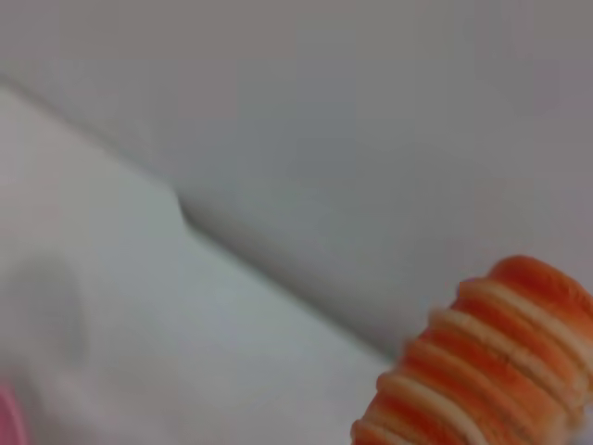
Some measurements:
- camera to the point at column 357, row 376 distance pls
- The point at column 357, row 376 sits about 35.6 cm away.
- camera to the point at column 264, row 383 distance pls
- The point at column 264, row 383 sits about 34.9 cm away.
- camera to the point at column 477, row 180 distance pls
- The point at column 477, row 180 sits about 30.9 cm away.
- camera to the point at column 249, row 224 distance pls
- The point at column 249, row 224 sits about 44.8 cm away.
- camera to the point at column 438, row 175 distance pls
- The point at column 438, row 175 sits about 32.2 cm away.
